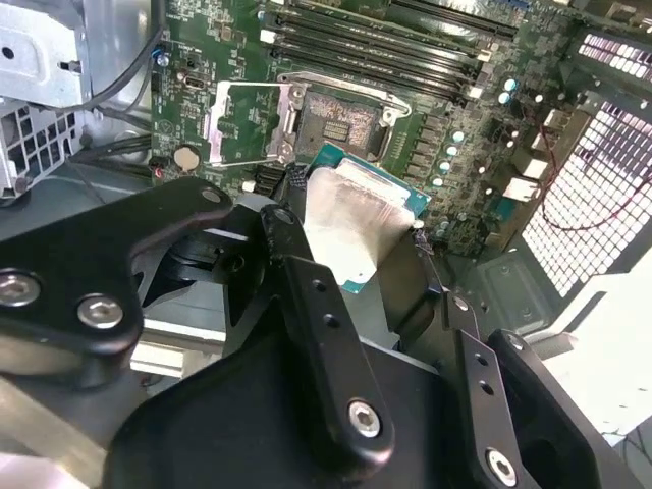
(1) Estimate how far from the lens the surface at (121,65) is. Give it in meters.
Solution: 0.305 meters
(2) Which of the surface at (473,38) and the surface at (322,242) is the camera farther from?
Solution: the surface at (473,38)
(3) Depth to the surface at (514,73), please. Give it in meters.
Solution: 0.289 meters
